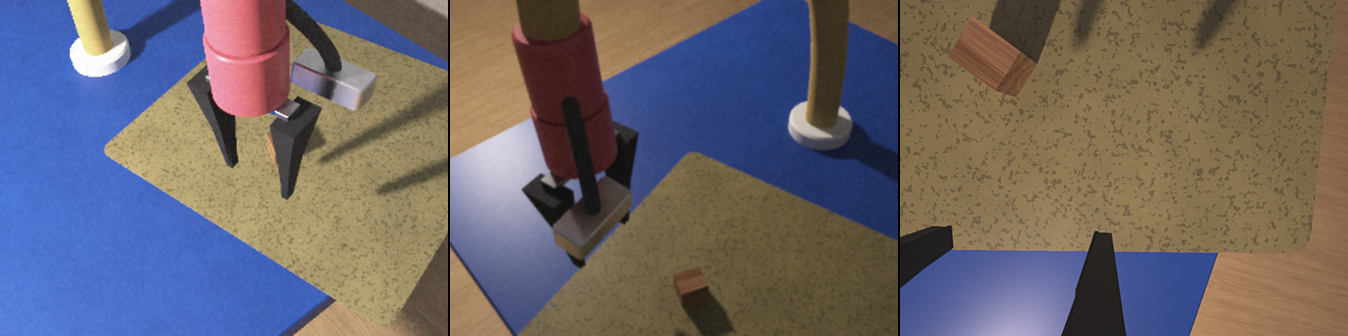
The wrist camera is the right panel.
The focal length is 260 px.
How much distance separates the camera from the block seen at [992, 59] (mm)? A rough figure will do.

148 millimetres.

How far off is the spot at [933, 60] from whoever took this picture (mm)? A rough figure will do.

175 millimetres.

How far from the camera would you say the spot at [1240, 224] is (mm)? A rough figure will do.

187 millimetres.

Compute the depth of the spot at [1185, 189] in camera coordinates. Use mm. A rough figure will do.

184 millimetres.

Camera distance of the spot at [926, 13] (mm)? A rough figure will do.

171 millimetres.

Could you estimate how far the spot at [1278, 90] is from the camera (mm)? A rough figure will do.

174 millimetres.

Range to the spot at [1102, 30] (mm)? A rough figure will do.

171 millimetres.

quick q: the spot at [1226, 107] under 400 millimetres from the cam?

Yes.

